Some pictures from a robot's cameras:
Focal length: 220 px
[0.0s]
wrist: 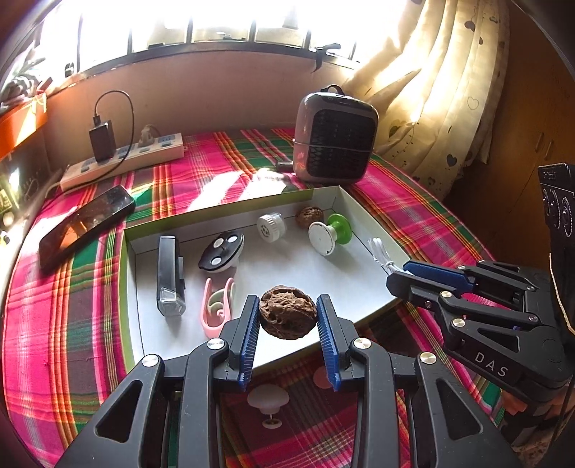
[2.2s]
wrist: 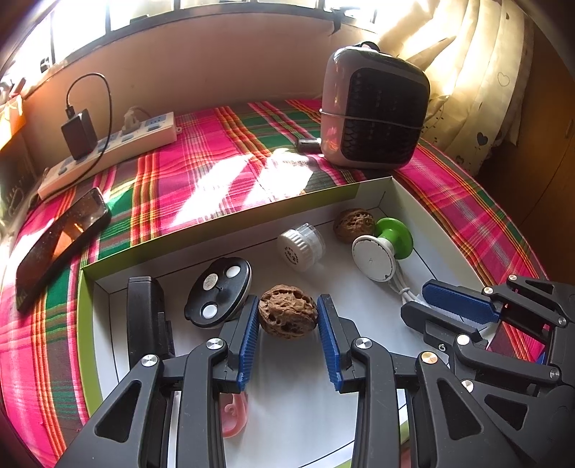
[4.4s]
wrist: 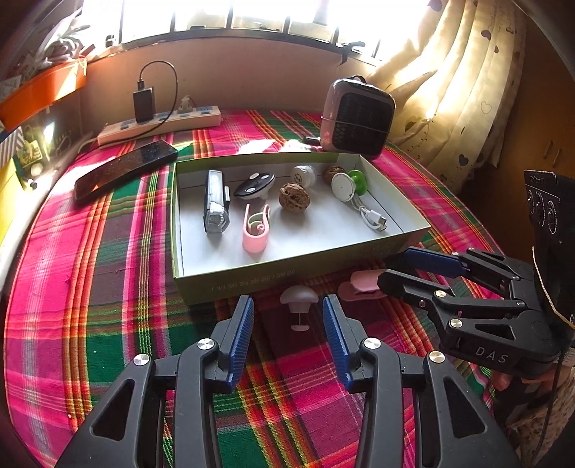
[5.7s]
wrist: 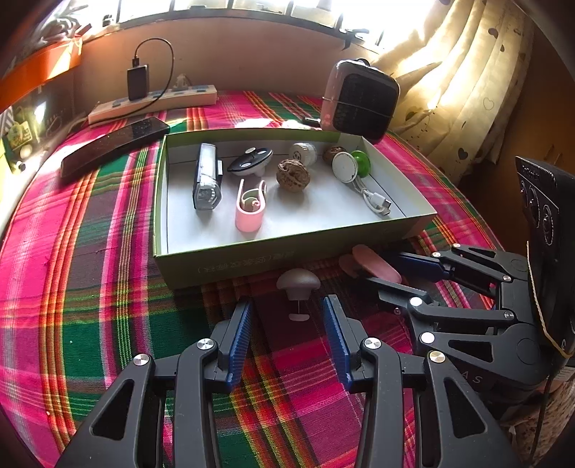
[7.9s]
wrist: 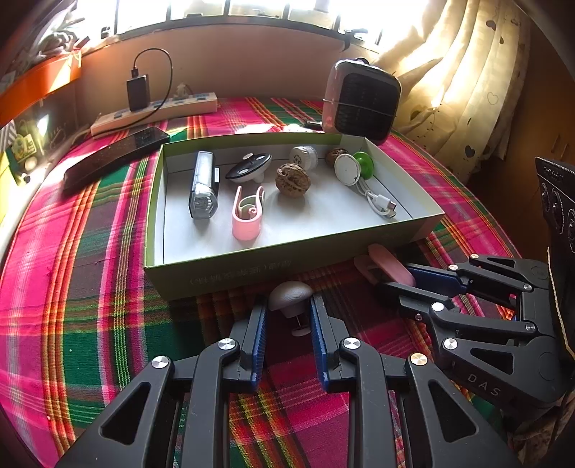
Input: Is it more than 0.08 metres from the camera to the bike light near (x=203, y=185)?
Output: Yes
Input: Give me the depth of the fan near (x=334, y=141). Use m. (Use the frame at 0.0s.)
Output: 0.266 metres
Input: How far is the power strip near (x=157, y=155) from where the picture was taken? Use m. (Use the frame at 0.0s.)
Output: 0.304 metres
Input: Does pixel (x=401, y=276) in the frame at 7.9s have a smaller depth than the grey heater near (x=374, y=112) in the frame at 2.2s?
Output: Yes
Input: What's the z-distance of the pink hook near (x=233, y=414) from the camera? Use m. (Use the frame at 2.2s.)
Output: 0.088 metres
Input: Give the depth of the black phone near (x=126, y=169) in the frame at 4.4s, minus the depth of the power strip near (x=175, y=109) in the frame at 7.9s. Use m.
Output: -0.080 metres
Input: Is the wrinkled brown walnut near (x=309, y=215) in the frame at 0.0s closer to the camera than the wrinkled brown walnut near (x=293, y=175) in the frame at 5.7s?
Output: No
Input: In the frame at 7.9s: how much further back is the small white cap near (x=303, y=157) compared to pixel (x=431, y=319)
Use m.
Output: 0.111 metres
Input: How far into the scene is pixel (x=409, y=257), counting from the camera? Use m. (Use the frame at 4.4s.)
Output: 0.174 metres
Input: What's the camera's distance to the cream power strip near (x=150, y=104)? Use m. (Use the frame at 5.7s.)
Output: 0.273 metres
